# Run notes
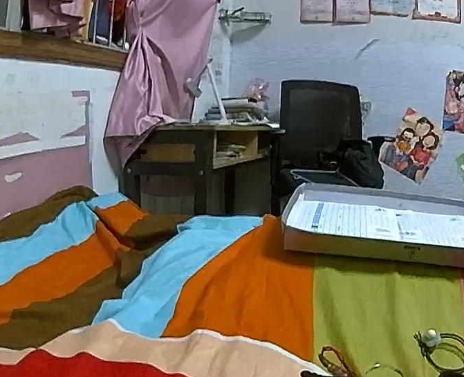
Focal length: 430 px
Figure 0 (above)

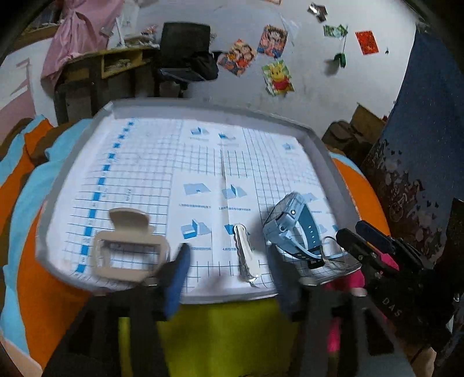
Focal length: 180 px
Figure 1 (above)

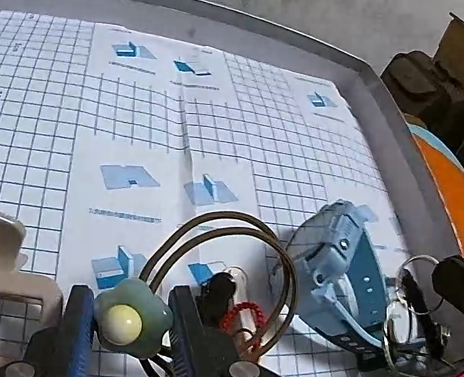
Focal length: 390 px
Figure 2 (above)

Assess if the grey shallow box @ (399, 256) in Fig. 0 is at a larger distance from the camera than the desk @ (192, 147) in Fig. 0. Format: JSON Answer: {"answer": false}
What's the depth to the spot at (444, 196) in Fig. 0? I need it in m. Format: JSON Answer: {"answer_m": 2.23}
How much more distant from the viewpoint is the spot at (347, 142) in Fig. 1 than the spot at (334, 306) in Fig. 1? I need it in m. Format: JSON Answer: {"answer_m": 0.88}
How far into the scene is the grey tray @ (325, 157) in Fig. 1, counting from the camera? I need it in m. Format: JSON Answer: {"answer_m": 0.24}
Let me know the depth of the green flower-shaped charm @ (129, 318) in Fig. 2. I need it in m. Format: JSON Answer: {"answer_m": 0.10}
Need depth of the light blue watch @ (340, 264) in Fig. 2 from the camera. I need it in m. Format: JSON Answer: {"answer_m": 0.15}
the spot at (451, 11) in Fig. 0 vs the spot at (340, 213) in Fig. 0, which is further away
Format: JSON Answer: {"answer": "spot at (451, 11) in Fig. 0"}
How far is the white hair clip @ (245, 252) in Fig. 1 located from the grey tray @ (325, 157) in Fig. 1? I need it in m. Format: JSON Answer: {"answer_m": 0.20}
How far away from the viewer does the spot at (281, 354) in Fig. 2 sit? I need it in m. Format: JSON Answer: {"answer_m": 0.16}
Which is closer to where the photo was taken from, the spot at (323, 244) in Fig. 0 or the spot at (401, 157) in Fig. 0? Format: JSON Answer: {"answer": "spot at (323, 244) in Fig. 0"}
